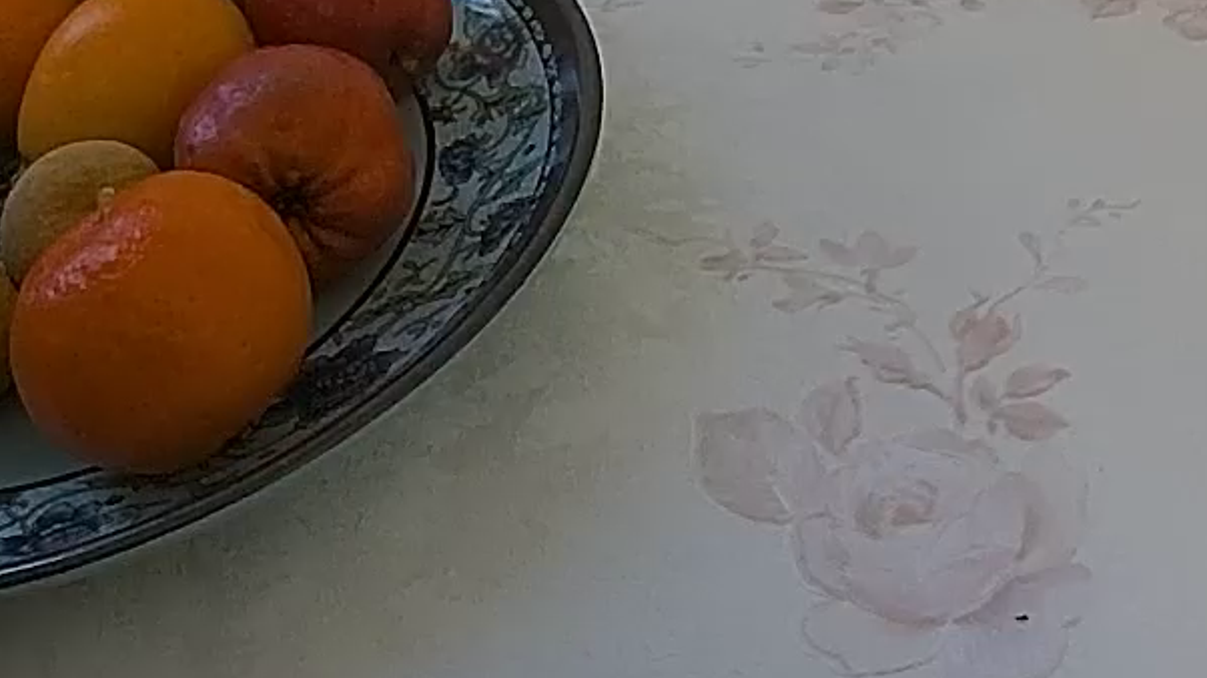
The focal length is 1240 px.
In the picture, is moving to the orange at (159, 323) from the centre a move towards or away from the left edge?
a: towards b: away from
a

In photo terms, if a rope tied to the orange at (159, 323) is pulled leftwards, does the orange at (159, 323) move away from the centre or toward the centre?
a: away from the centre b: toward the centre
a

